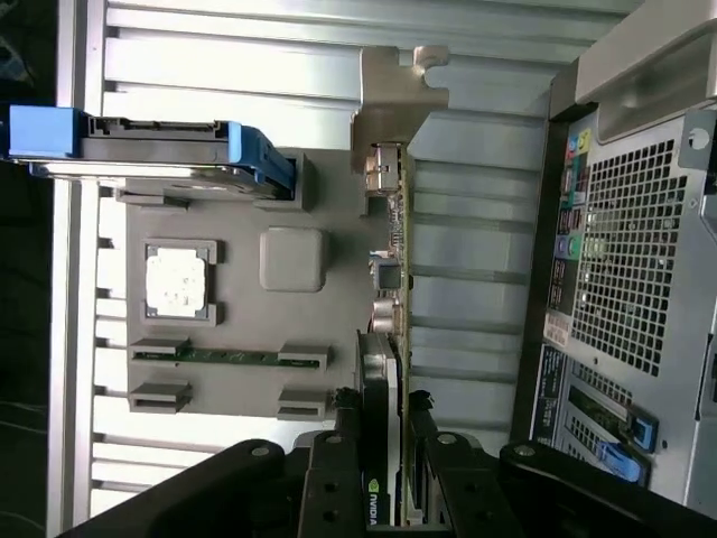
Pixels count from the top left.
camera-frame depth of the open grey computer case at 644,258 Approximately 0.218m.
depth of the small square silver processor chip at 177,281 Approximately 0.324m.
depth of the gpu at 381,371 Approximately 0.141m.
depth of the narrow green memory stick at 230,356 Approximately 0.328m.
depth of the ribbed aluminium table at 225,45 Approximately 0.330m.
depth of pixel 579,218 Approximately 0.286m.
